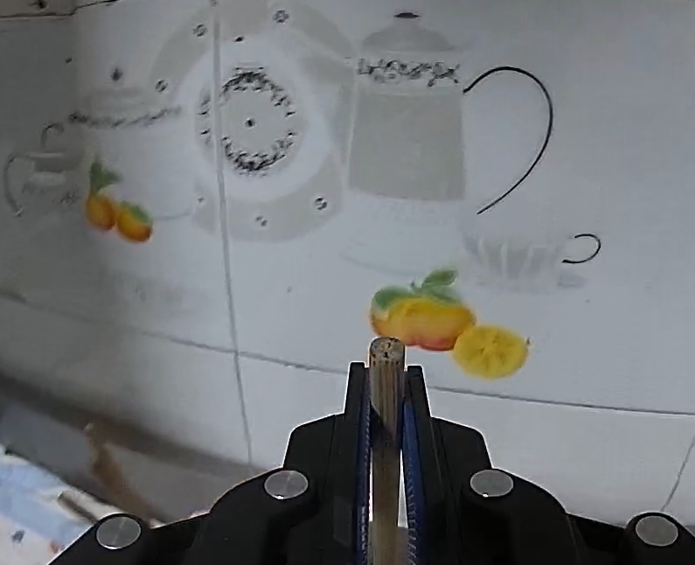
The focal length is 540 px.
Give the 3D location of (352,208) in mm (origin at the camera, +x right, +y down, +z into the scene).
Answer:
(3, -43, 313)

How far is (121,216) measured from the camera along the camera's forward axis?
37.0 cm

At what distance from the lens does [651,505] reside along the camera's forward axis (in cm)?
33.3

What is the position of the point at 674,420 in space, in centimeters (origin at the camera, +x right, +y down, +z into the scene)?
(21.5, 9.6, 30.2)

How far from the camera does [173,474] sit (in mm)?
427

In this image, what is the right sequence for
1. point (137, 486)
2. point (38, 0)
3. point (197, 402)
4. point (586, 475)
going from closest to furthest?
point (38, 0)
point (586, 475)
point (197, 402)
point (137, 486)

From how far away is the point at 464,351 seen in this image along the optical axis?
1.075ft

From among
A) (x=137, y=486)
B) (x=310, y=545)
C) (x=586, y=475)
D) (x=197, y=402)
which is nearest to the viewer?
(x=310, y=545)

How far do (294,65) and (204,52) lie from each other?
0.203ft

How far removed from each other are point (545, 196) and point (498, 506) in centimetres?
23.0

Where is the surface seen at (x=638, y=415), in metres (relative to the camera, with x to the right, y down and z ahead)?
(0.189, 0.091, 0.309)

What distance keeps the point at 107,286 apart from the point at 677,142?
41.0 centimetres

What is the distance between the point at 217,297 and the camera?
37.0 cm

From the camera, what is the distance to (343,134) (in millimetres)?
296

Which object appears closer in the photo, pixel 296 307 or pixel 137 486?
pixel 296 307

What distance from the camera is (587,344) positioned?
0.301 meters

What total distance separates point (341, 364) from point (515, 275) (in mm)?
131

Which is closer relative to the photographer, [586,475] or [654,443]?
[654,443]

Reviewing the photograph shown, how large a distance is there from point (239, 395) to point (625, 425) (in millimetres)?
279

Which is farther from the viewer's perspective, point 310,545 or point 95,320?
point 95,320

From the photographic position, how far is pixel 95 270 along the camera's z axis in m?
0.400

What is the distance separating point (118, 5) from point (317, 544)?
0.354 m

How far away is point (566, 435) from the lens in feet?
1.085
